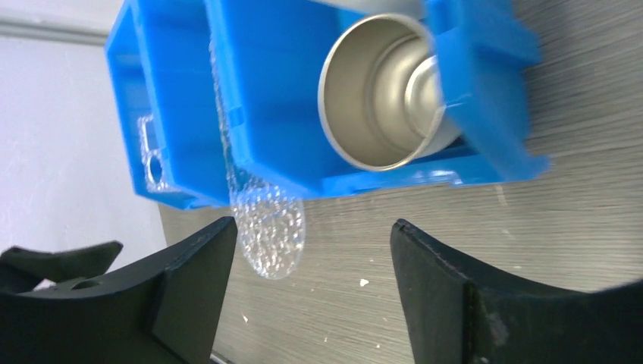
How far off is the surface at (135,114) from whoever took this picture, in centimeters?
44.7 cm, roughly.
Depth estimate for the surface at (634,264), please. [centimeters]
I'd estimate 16.9 cm.
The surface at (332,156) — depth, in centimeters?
The camera is 26.4 cm from the surface at (332,156).
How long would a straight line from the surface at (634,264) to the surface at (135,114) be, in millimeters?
Straight line: 518 mm.
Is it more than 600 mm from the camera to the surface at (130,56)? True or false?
False.
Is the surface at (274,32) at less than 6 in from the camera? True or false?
False.
